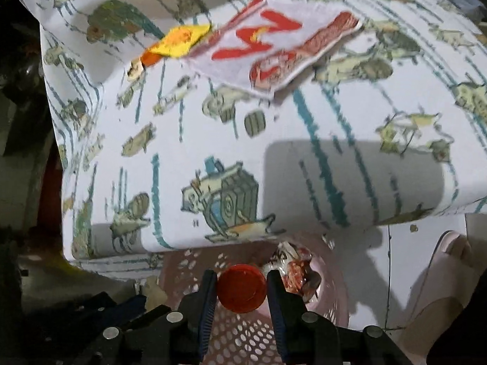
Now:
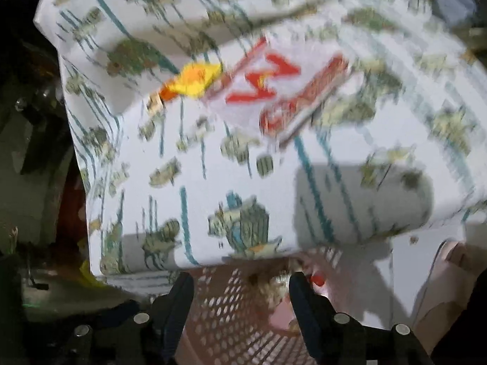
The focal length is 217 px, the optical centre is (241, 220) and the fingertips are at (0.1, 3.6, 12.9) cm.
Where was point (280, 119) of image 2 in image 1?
[276, 67]
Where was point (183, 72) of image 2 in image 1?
[168, 34]
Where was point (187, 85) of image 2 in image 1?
[171, 46]
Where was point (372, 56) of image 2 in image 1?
[385, 19]
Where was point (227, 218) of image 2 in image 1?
[204, 189]
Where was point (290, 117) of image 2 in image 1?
[288, 67]
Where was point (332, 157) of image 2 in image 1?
[342, 115]
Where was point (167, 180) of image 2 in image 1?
[139, 147]
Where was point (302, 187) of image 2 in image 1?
[303, 148]
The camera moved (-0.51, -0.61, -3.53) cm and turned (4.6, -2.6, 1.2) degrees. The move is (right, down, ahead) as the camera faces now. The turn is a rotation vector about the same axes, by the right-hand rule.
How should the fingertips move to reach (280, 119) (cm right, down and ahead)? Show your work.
Match in image 1: (276, 67)
Lens distortion: too large to triangulate
Depth by eye ≈ 14.2 cm
Right of the camera ≈ 2.8 cm
Down from the camera ≈ -7.3 cm
From the fingertips = (right, down, depth) − fingertips = (2.8, -7.3, 14.2) − (0.1, 3.6, 12.9) = (2.7, -10.9, 1.3) cm
If I closed now, would that point be between the fingertips? no
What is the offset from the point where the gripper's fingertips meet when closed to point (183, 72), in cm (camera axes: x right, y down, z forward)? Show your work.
Match in image 1: (168, 34)
Lens distortion: too large to triangulate
Depth by eye ≈ 22.0 cm
Right of the camera ≈ -7.4 cm
Down from the camera ≈ -18.8 cm
From the fingertips = (right, down, depth) − fingertips = (-7.4, -18.8, 22.0) − (0.1, 3.6, 12.9) = (-7.5, -22.4, 9.1) cm
If I closed now, would that point be between the fingertips? no
